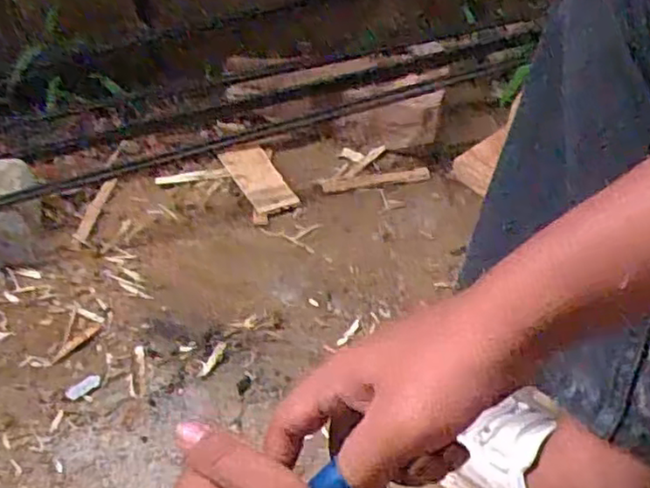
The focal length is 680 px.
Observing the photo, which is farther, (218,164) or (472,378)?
(218,164)

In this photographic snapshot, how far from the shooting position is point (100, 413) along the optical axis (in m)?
0.65

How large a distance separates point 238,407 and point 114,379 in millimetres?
130

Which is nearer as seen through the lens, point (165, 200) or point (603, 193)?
point (603, 193)

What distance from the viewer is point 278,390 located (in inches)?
25.70

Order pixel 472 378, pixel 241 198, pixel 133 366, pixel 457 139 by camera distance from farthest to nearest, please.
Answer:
1. pixel 457 139
2. pixel 241 198
3. pixel 133 366
4. pixel 472 378

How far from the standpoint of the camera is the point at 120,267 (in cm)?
76.4

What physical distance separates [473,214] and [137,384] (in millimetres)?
423

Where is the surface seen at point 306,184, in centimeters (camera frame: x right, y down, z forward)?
(-2.4, -7.4, 85.6)

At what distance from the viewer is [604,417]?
0.44 m

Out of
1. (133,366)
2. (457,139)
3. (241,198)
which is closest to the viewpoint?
(133,366)

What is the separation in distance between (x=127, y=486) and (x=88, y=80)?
581 millimetres

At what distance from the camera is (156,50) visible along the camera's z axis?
0.93 metres

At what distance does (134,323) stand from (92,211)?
19.6 cm

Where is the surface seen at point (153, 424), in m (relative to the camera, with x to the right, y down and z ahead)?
(-0.160, 0.168, 0.635)

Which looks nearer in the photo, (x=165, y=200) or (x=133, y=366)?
(x=133, y=366)

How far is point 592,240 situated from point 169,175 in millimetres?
648

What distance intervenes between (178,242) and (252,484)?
19.85 inches

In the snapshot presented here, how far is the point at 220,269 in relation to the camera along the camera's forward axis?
30.12 inches

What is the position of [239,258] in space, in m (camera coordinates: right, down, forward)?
(-0.097, 0.016, 0.773)

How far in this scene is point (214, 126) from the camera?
0.90 m

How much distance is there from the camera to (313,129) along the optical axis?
2.873 ft

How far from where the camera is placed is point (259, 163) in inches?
33.79
